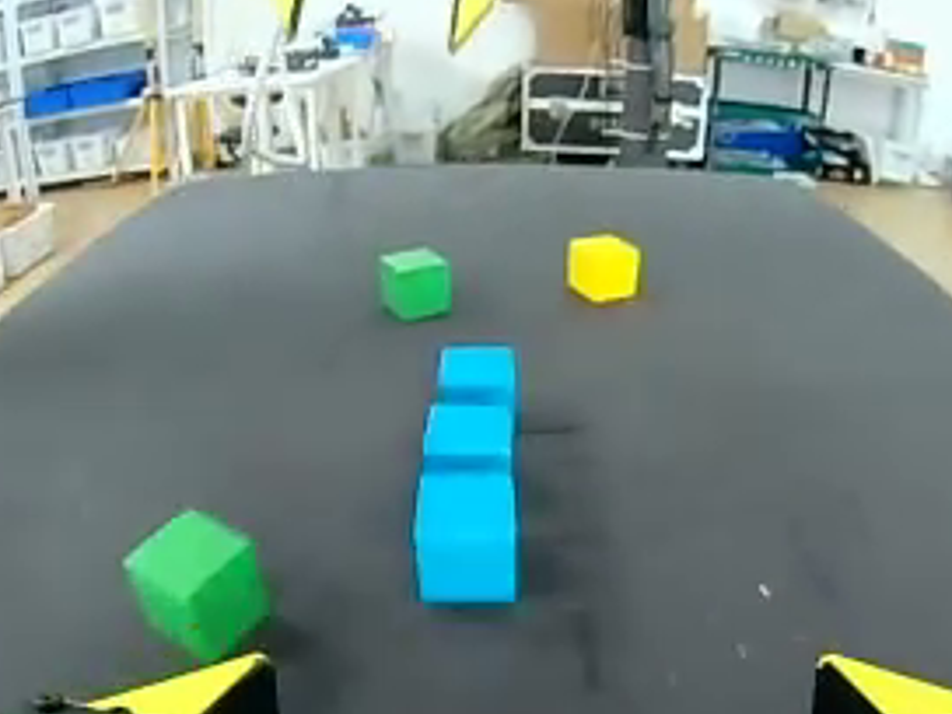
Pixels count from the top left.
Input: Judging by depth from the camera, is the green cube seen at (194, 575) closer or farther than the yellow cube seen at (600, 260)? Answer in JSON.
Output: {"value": "closer"}
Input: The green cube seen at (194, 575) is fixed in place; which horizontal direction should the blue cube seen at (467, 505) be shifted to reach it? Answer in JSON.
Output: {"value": "left"}
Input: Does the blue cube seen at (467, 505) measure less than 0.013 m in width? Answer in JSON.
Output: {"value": false}
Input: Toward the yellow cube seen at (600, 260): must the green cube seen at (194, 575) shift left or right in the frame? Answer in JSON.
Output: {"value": "right"}
